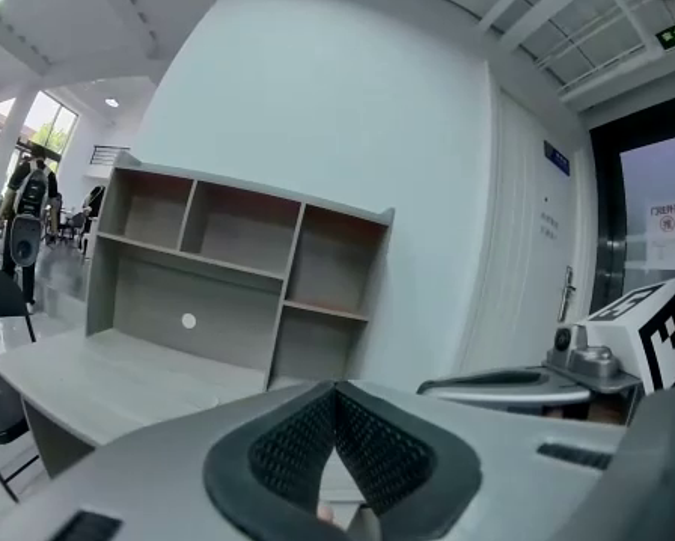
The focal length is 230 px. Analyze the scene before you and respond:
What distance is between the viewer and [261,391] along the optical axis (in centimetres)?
59.2

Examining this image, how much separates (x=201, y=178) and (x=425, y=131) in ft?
2.771

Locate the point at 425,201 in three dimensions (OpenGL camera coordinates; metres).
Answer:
(0.336, 0.265, -0.816)

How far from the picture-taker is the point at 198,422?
0.056 metres

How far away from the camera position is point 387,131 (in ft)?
2.576

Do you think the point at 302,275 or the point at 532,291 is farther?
the point at 532,291

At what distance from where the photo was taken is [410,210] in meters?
0.805

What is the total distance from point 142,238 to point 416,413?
2.994 ft

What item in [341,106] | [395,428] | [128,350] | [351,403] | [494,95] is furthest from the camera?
[494,95]

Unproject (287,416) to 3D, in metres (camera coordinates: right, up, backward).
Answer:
(-0.017, -0.049, -0.067)

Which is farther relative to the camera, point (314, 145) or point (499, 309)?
point (499, 309)

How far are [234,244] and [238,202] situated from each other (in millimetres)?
141

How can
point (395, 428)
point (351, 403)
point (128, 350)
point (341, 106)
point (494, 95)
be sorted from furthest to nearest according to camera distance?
point (494, 95) > point (341, 106) > point (128, 350) > point (351, 403) > point (395, 428)

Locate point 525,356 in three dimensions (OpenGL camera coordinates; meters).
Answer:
(1.019, -0.463, -0.985)

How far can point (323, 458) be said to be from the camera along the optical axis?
3.34 inches

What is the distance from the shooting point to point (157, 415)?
0.357 metres

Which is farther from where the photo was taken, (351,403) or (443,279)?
(443,279)

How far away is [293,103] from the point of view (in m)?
0.718

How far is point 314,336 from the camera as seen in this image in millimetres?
745

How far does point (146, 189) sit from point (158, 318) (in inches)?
17.97

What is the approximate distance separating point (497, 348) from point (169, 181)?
4.903 feet

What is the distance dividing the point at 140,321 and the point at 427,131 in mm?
1308

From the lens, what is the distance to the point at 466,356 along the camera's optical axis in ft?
2.899
